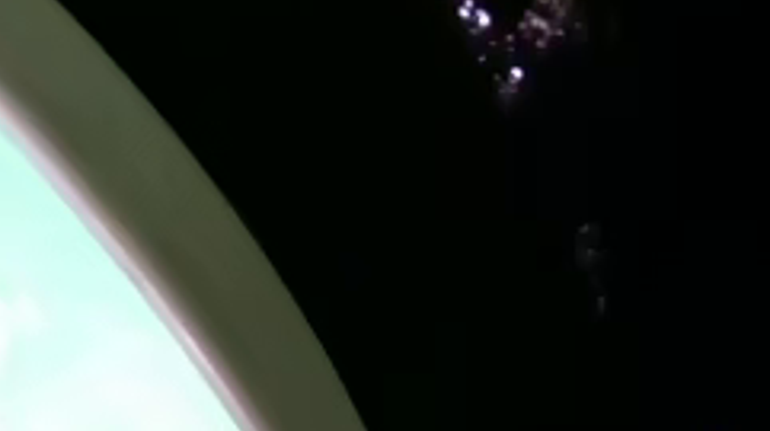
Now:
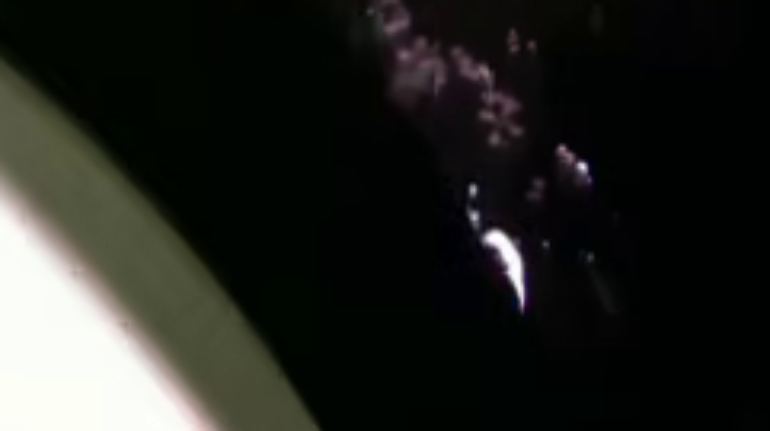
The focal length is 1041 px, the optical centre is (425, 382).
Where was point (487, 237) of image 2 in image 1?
moved
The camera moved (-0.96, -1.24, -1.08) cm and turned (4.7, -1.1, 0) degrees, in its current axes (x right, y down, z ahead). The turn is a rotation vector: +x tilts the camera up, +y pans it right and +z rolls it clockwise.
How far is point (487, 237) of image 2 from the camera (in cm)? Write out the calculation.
Match in image 1: it moved, so can't triangulate
Depth: about 7.5 cm
